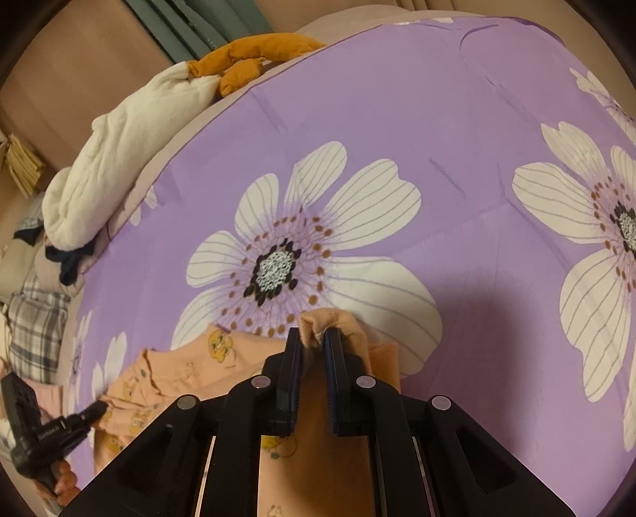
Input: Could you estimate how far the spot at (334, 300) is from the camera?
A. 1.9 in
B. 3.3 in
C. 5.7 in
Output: C.
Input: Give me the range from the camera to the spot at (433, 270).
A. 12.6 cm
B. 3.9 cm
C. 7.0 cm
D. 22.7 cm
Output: A.
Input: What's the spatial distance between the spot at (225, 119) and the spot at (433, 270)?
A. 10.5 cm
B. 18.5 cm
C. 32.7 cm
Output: C.
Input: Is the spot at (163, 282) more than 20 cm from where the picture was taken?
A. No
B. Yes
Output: B.
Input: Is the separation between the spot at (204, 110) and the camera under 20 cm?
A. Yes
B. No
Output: B.
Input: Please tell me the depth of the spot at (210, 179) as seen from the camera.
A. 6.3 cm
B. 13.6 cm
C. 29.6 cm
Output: C.
